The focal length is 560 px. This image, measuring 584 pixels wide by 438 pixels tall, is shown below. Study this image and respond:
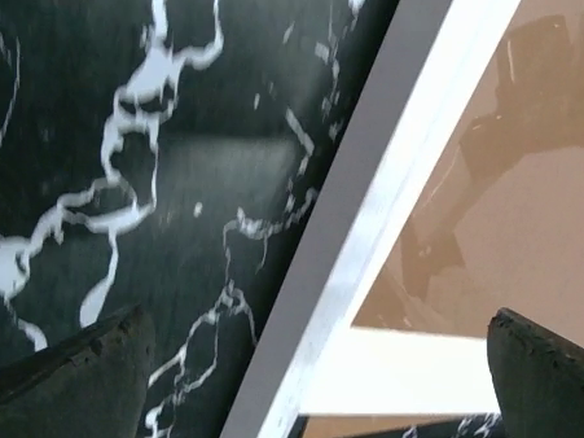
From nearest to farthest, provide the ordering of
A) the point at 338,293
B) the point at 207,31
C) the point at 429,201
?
the point at 207,31
the point at 338,293
the point at 429,201

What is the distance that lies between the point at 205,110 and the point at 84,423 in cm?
9.4

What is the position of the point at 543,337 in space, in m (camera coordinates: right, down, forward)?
(0.052, 0.025, 0.112)

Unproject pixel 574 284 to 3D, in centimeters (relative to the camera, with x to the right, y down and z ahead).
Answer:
(14.6, 3.4, 27.9)

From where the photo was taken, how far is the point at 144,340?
144mm

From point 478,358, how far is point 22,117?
9.05 inches

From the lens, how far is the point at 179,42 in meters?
0.16

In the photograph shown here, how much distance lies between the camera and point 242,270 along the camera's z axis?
0.659 ft

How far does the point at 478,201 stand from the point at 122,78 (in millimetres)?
142

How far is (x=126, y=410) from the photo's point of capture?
0.13 metres

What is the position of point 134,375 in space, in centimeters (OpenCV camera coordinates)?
(-3.7, 3.7, 13.4)

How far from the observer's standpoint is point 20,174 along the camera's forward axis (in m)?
0.16

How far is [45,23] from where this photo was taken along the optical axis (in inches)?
5.63

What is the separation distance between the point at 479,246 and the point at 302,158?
9.8 cm

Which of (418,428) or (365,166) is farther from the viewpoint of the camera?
(418,428)

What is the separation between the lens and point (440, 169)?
8.15 inches

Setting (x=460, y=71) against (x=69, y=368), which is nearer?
(x=69, y=368)

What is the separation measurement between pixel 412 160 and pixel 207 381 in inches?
4.65

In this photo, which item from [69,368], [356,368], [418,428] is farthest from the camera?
[418,428]

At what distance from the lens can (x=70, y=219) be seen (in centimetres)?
16.9

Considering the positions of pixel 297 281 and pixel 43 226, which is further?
pixel 297 281

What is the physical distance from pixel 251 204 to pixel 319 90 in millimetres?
43

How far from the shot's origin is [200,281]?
0.645 feet
